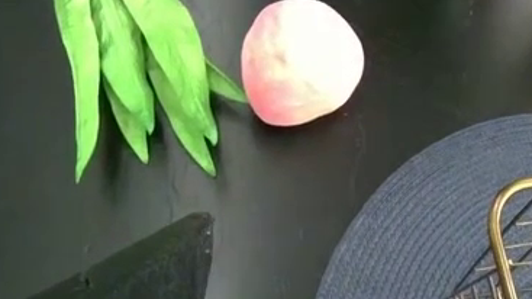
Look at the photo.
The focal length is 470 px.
Question: To line the tool tip up with the peach at <303, 48>, do you move up or down in the image?
Answer: Up

Question: Measure the sideways offset of the peach at <303, 48> from the jaws.
Answer: Left 3.0 centimetres

Question: Project the fingertip-to-peach at <303, 48> vector onto the approach axis: how long is it?
Answer: About 17.9 centimetres

